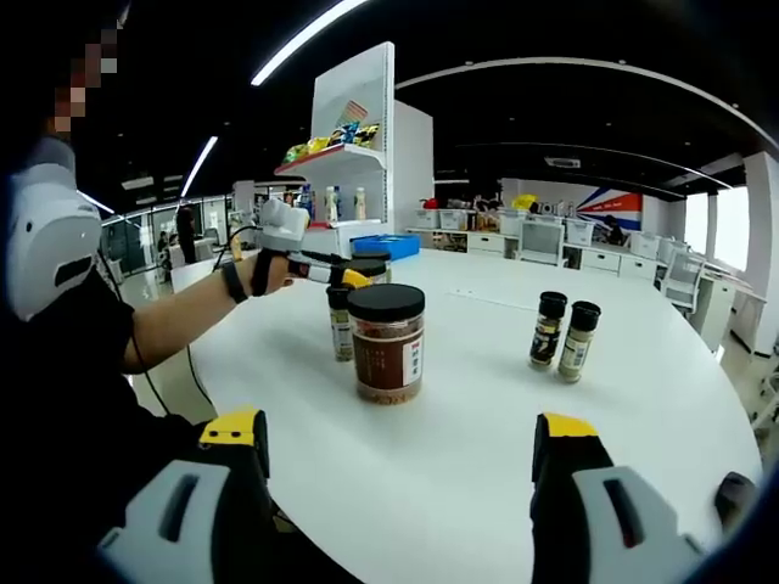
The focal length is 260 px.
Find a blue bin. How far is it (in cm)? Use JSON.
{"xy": [402, 246], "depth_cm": 110.5}
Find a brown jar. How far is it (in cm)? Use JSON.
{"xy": [387, 310], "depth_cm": 24.0}
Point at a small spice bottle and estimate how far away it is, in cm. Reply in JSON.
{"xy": [336, 295], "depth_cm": 33.8}
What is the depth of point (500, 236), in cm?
236.4
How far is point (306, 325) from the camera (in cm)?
48.3
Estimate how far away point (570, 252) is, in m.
2.04
